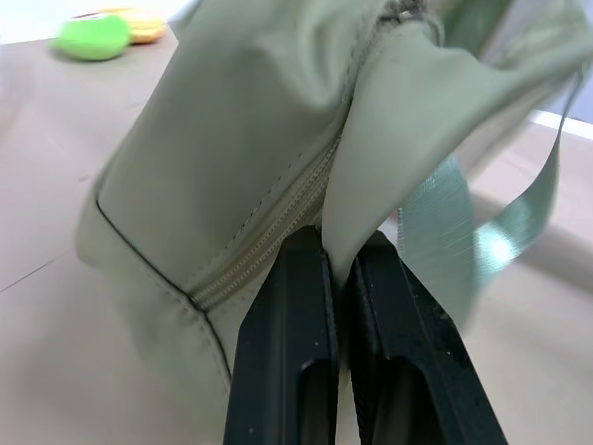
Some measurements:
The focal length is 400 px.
Operator: Measure the straight-line distance from the point @ x=274, y=225 to pixel x=46, y=255. Report lengths in cm. Return JSON.
Robot: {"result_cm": 20.0}
Operator: I want to know how far the point @ x=274, y=225 is from the camera. Report lengths in cm. Return JSON.
Robot: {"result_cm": 9.9}
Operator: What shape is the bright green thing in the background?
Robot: Rounded, roughly oval
Operator: does the camera sit more than 14 centimetres from pixel x=295, y=19
Return JSON.
Robot: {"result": false}
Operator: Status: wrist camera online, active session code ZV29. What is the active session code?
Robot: The active session code is ZV29.
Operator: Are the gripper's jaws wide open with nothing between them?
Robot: No
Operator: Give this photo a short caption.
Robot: Gripper pinching grey-green fabric
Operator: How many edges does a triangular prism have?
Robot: A triangular prism has nine edges.
